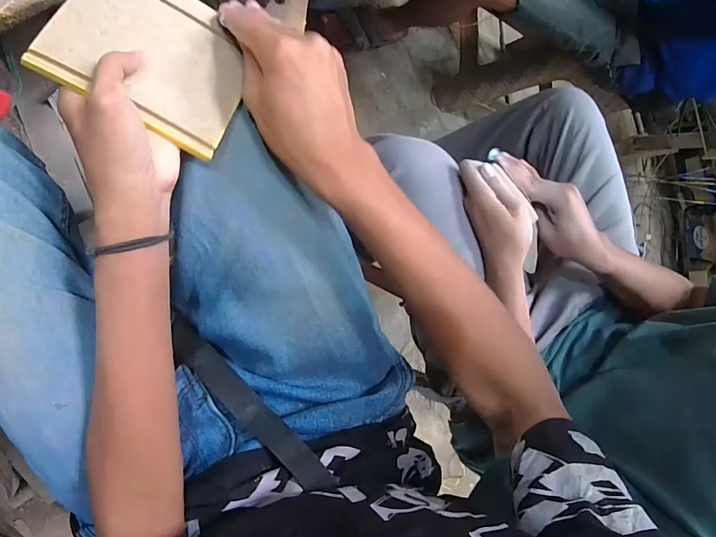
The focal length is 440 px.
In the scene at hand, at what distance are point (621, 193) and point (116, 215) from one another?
0.686 metres

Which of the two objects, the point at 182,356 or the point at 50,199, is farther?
the point at 182,356

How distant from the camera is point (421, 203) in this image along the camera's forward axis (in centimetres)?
44.9

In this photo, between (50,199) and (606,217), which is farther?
(606,217)

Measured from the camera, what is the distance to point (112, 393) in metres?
0.236

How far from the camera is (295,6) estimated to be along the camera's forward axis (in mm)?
617

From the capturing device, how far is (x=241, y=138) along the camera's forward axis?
0.292 metres

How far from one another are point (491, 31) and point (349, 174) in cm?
136.7

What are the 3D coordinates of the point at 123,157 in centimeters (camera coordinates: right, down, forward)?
(-12.2, -6.3, 20.8)

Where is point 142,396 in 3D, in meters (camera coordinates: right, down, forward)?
(-0.134, 0.080, 0.247)

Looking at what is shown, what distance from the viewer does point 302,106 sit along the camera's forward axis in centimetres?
24.9

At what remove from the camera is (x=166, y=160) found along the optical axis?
24.9 centimetres

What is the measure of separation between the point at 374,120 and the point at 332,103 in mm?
849

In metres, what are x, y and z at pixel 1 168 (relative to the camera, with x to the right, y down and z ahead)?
(-0.227, -0.075, 0.216)

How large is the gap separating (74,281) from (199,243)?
0.098m

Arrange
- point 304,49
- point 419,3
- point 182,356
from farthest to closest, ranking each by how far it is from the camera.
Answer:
point 419,3, point 182,356, point 304,49

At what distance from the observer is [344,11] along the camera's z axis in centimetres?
98.5

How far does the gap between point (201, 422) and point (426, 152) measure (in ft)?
1.147

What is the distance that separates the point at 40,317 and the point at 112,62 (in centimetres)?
16.9

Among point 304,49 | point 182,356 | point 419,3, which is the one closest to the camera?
point 304,49

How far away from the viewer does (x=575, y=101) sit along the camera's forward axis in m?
0.594

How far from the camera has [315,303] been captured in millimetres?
322
